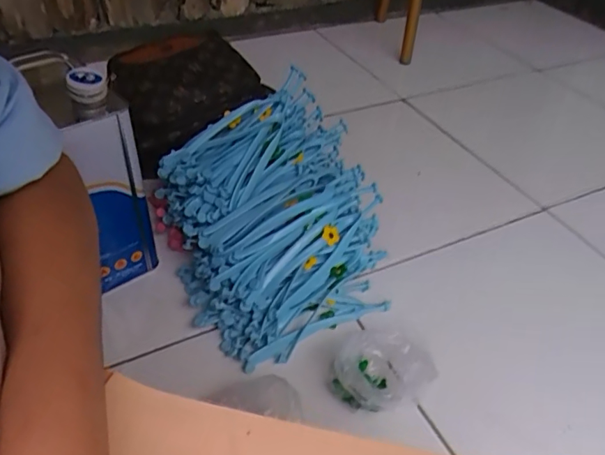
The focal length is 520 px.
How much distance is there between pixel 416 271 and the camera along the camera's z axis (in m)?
0.702

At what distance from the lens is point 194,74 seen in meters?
0.775

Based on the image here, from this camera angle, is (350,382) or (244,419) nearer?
(244,419)

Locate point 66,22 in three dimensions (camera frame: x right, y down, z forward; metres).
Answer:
(-0.462, -0.401, 1.012)

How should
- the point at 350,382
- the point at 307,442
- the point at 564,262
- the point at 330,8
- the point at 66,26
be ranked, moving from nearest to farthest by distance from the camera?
the point at 307,442
the point at 350,382
the point at 564,262
the point at 66,26
the point at 330,8

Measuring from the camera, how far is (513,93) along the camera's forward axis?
3.594 feet

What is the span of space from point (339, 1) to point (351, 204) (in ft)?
2.566

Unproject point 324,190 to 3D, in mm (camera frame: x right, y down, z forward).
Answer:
(26, -44, 615)

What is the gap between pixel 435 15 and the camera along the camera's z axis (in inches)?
51.18

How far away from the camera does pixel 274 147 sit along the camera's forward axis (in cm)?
65.0

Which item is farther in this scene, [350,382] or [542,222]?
[542,222]

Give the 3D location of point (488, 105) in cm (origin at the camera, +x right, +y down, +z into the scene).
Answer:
(38.8, -25.4, 107.8)

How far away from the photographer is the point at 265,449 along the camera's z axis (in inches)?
10.99

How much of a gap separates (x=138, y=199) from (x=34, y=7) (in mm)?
615

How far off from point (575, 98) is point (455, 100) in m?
0.291

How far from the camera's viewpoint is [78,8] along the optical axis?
3.313ft

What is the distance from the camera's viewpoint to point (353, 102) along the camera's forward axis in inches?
46.71

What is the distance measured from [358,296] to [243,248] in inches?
6.65

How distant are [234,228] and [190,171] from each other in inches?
3.53

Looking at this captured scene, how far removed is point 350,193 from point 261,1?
0.753 metres

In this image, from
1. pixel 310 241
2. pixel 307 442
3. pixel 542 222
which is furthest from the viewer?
pixel 542 222

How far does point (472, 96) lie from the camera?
1059 millimetres

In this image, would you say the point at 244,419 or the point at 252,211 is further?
the point at 252,211
